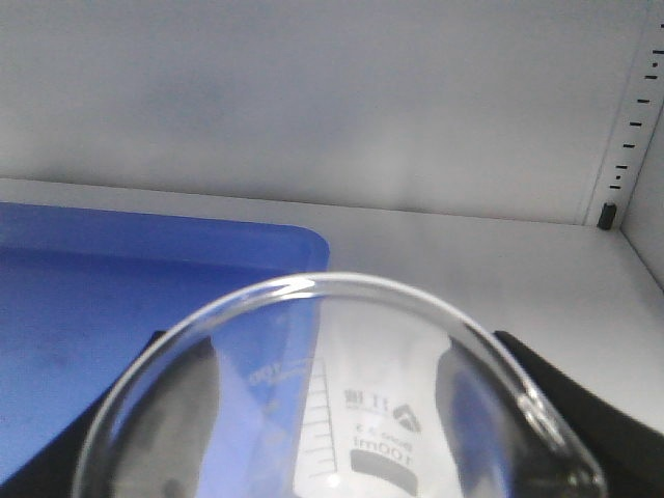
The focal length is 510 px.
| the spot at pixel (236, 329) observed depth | 105 mm |
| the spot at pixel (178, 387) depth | 97 mm |
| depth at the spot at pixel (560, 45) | 428 mm |
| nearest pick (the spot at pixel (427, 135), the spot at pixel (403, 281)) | The spot at pixel (403, 281) |
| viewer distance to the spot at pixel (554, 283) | 412 mm |
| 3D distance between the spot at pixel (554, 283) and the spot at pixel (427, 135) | 171 mm |
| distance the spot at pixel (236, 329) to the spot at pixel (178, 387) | 15 mm |
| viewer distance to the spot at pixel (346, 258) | 433 mm |
